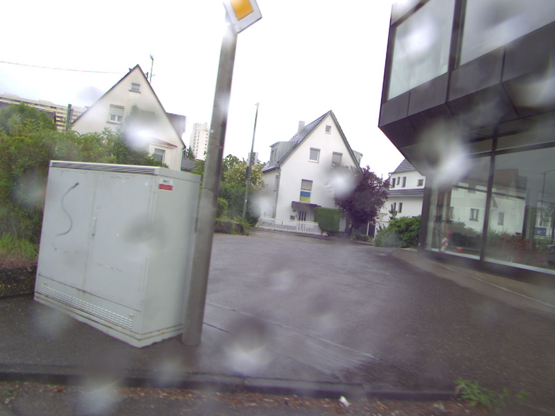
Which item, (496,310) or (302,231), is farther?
(302,231)

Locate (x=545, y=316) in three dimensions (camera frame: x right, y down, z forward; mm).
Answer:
(4268, 1672, 5649)

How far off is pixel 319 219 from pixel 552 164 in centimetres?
2045

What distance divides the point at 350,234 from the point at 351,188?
12.9 ft

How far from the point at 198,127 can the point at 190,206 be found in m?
0.72

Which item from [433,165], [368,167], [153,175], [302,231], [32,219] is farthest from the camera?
[368,167]

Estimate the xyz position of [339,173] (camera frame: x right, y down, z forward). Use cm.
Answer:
(587, -315, 3462)

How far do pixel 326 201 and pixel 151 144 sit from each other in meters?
15.9

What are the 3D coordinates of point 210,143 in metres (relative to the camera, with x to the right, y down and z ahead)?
(-0.60, -0.56, 3.39)

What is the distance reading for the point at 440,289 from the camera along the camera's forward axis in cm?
690

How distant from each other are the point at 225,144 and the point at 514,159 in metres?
11.9

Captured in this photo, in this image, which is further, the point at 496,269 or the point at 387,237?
the point at 387,237

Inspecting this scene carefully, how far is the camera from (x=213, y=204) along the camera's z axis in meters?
3.37

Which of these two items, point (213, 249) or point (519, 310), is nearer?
point (213, 249)

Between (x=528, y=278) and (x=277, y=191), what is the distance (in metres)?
27.5

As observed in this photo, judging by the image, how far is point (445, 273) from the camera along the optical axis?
844 centimetres

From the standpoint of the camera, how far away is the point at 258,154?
685 inches

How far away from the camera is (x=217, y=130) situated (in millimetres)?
3378

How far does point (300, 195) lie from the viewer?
111 feet

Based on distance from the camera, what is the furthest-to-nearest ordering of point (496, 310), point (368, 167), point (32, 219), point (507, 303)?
point (368, 167), point (507, 303), point (496, 310), point (32, 219)

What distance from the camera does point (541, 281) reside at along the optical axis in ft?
21.4

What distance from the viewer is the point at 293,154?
3368 centimetres

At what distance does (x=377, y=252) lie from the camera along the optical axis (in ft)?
34.0
